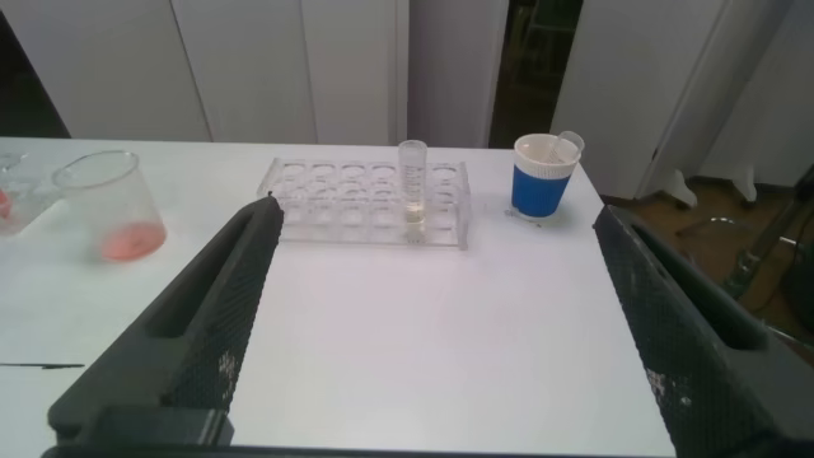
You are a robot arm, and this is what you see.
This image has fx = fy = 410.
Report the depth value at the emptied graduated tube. Looks like 42.7 cm.
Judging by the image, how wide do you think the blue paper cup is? It measures about 6.3 cm.
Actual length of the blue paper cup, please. I'd say 10.1 cm.
